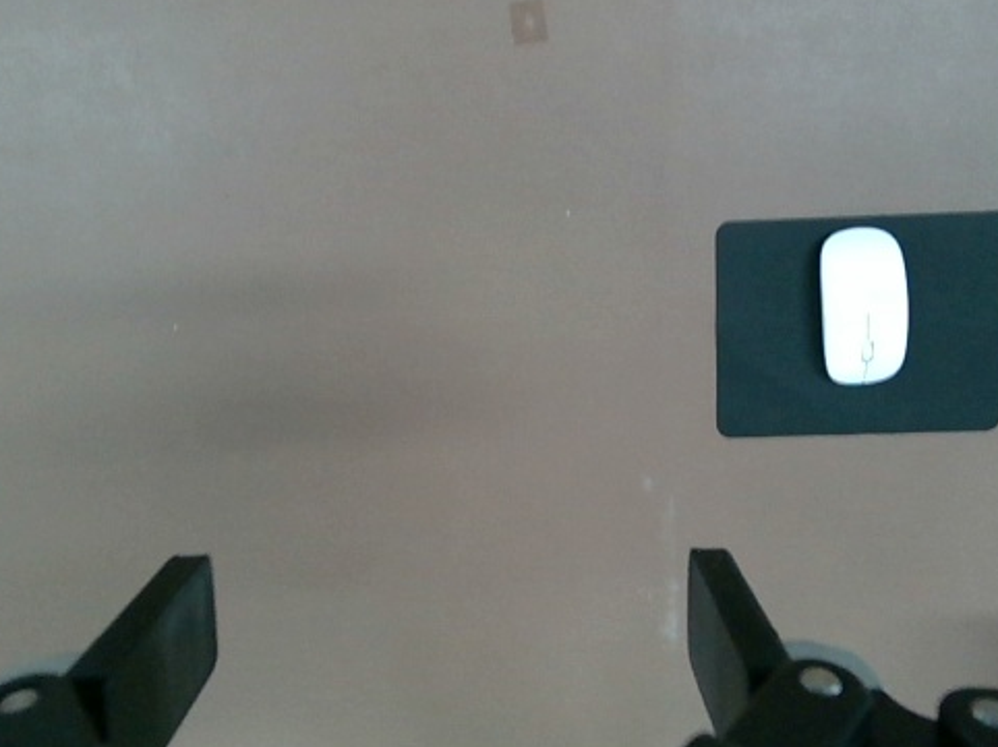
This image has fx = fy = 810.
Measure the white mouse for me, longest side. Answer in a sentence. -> Tip to tip, the white mouse measures about 0.11 metres.
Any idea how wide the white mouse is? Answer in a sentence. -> In reality, the white mouse is 0.06 metres wide.
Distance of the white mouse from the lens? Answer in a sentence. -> The depth at the white mouse is 0.55 metres.
